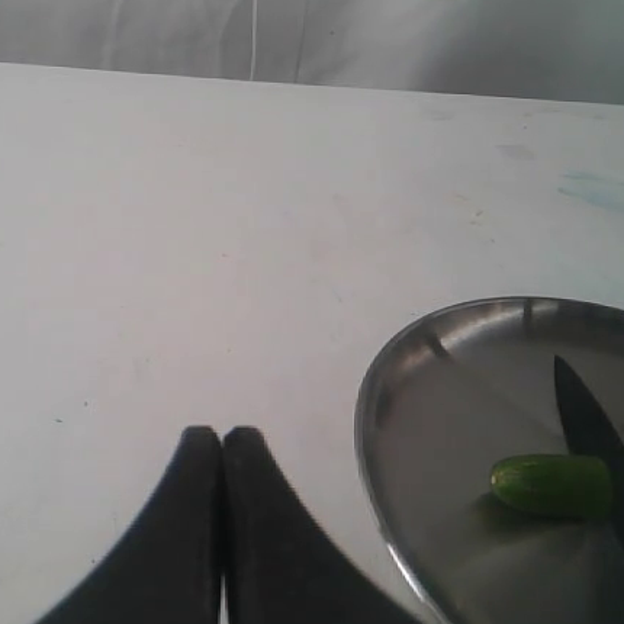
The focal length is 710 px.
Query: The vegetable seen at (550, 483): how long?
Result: roughly 4.9 centimeters
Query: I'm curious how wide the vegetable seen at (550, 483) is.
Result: roughly 2.6 centimeters
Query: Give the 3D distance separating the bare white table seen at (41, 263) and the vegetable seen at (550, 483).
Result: roughly 29.4 centimeters
